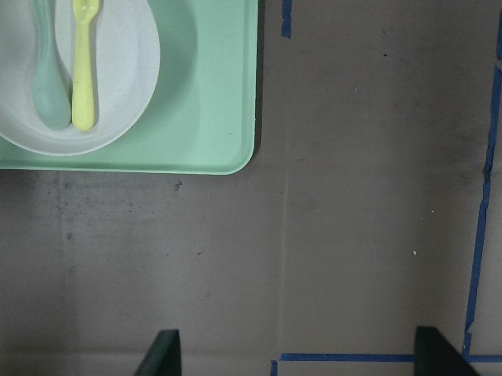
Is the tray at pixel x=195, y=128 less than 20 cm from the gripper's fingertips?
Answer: Nope.
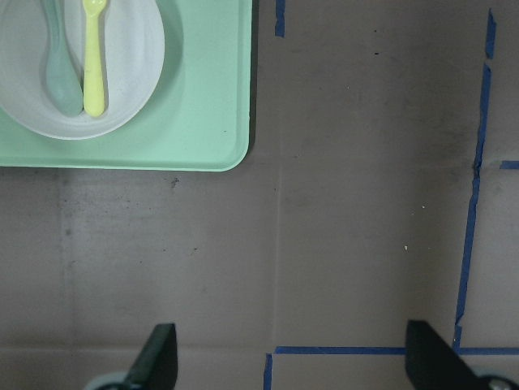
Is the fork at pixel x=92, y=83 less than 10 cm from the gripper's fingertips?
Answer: Nope.
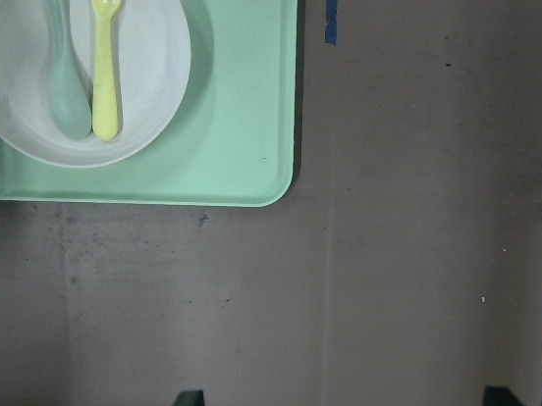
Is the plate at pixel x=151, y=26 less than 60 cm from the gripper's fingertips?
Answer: Yep.
